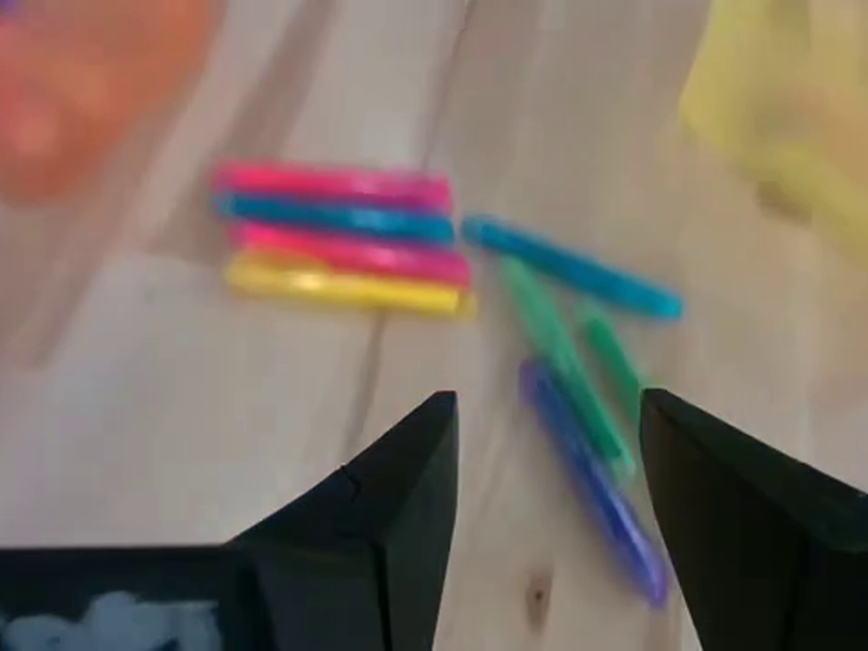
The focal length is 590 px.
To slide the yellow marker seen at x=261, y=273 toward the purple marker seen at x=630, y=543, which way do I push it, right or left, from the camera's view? right
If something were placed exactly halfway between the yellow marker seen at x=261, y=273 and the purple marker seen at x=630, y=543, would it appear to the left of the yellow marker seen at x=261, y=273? no
